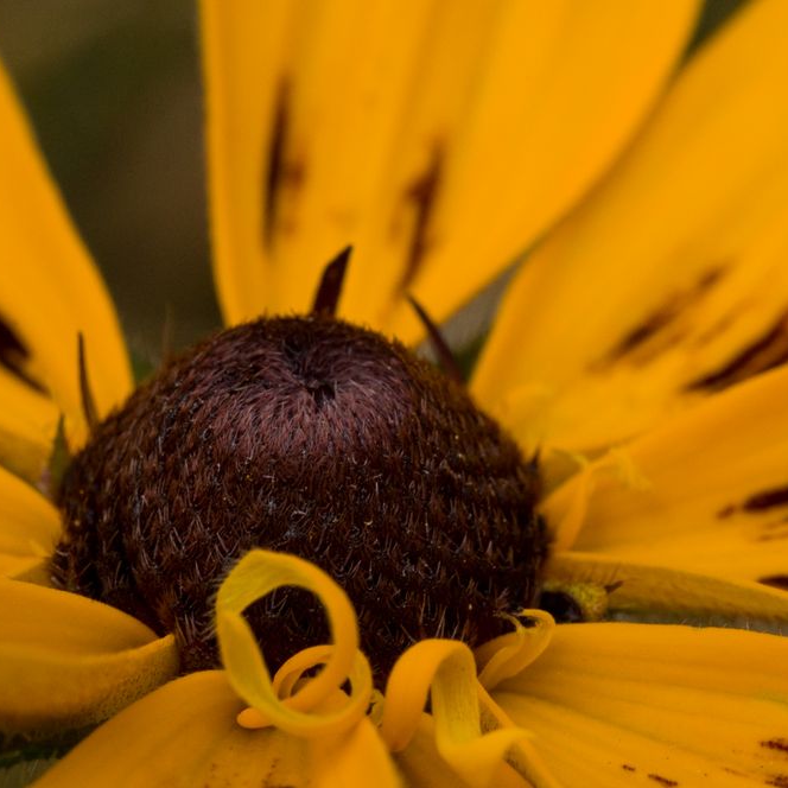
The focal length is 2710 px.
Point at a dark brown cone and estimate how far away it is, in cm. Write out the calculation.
Pixel: (303, 493)
Edge pixels: (64, 478), (531, 507)
Size in the image = sqrt((531 - 64)^2 + (507 - 478)^2) = 468 px
True size ≈ 1.5 cm
Distance = focal length * true size / size in the image = 2710 * 1.5 / 468 = 8.7 cm
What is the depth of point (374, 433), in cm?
8.9
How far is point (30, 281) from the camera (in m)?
0.104
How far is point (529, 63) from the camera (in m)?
0.109
